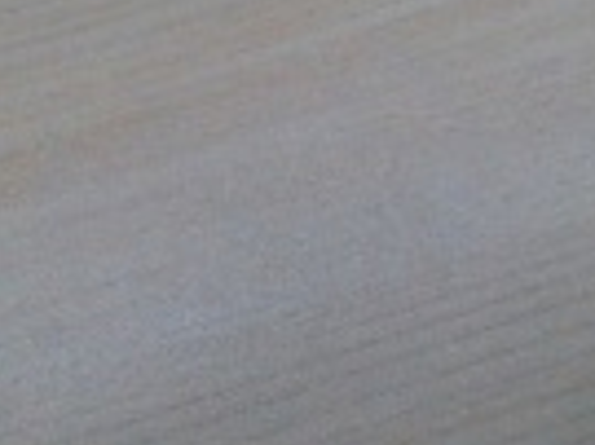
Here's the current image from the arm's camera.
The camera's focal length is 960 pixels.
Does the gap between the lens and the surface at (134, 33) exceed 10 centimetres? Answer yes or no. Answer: Yes.
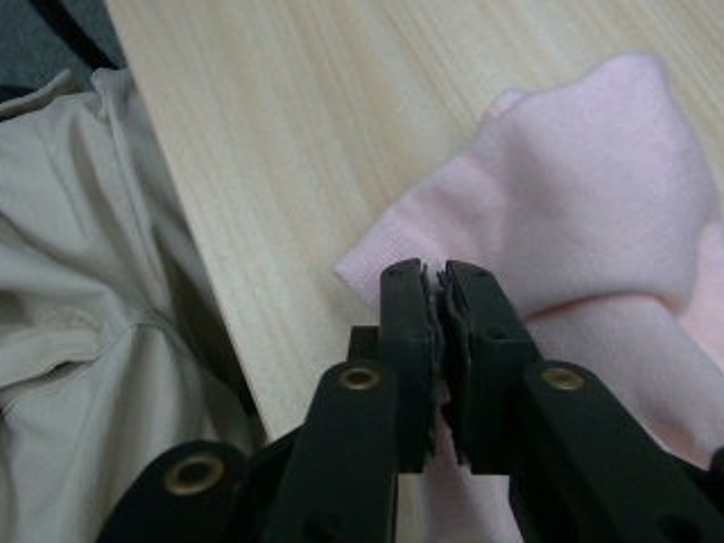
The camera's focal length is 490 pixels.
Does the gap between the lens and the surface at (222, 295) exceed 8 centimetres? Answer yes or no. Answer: Yes.
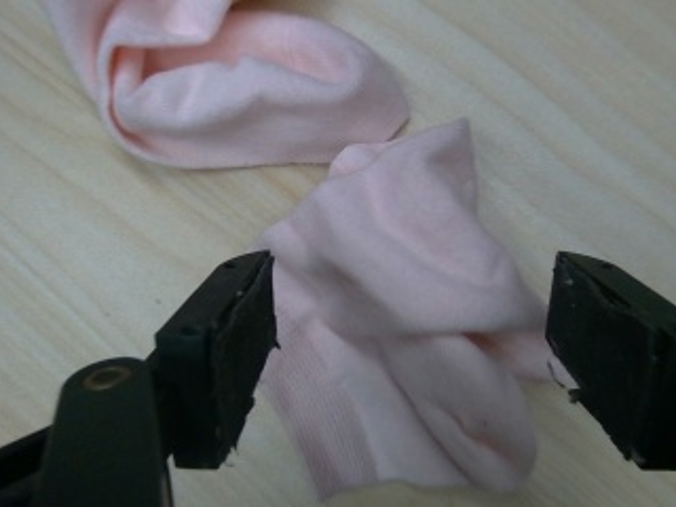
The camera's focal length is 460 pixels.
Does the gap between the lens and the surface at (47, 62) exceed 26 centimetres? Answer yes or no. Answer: No.
